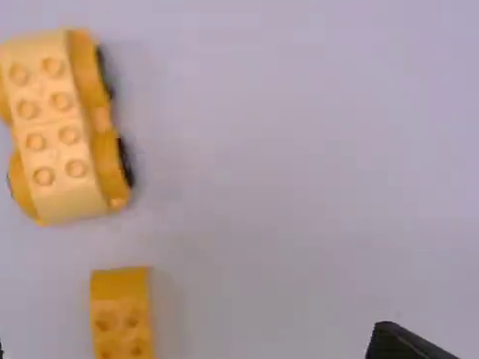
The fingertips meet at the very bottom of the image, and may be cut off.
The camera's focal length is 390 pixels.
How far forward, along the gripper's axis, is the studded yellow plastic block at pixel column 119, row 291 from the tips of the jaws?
3.4 inches
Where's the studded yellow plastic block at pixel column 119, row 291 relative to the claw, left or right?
left
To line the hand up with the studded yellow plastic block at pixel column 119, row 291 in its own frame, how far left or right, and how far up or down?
1.4 inches to the left; 2.1 inches down
